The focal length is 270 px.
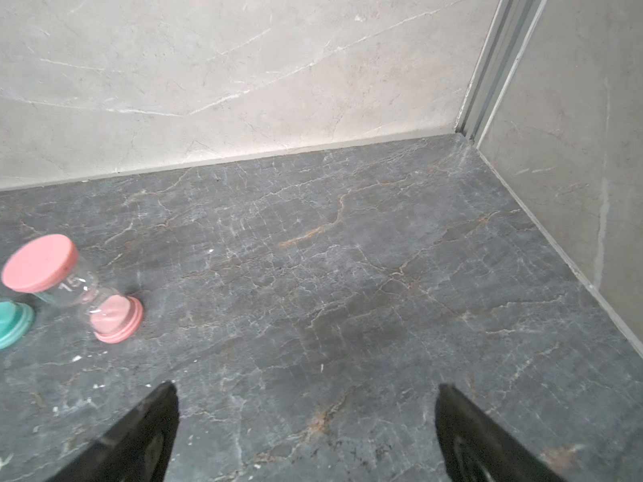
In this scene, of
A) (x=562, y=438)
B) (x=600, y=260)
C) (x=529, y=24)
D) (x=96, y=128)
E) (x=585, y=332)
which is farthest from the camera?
(x=96, y=128)

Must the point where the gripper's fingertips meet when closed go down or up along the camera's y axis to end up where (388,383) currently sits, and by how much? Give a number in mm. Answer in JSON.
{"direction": "down", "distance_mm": 56}

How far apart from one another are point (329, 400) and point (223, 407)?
0.084 metres

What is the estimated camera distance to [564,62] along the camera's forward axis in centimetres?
31.0

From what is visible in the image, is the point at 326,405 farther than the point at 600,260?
No

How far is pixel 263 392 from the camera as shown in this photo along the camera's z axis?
21.6 centimetres

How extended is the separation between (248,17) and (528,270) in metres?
0.395

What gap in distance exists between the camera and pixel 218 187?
0.369 m

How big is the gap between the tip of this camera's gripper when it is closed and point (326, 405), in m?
0.134

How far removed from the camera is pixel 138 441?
7.0cm

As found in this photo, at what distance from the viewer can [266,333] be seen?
0.245 meters

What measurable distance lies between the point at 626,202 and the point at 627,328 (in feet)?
0.374

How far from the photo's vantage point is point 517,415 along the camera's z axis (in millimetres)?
203

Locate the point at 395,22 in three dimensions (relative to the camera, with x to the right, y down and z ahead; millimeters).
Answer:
(91, -254, 340)

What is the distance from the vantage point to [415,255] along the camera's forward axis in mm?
287

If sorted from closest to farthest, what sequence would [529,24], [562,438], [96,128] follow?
1. [562,438]
2. [529,24]
3. [96,128]

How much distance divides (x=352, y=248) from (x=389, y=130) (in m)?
0.235

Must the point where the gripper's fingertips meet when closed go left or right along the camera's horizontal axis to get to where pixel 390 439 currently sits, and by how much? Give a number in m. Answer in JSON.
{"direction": "right", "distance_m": 0.053}

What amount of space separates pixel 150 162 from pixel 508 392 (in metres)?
0.501

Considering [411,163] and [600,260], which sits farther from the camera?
[411,163]

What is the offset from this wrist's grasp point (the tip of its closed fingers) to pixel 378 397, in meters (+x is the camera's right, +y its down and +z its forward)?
(0.048, 0.063, 0.117)

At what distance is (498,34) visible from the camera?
36.2cm

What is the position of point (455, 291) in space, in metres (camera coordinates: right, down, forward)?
(0.127, 0.045, 0.262)

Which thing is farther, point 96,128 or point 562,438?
point 96,128

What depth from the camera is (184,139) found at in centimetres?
38.9

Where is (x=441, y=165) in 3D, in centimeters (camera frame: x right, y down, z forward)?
(16.2, -9.6, 37.3)

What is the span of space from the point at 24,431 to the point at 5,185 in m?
0.377
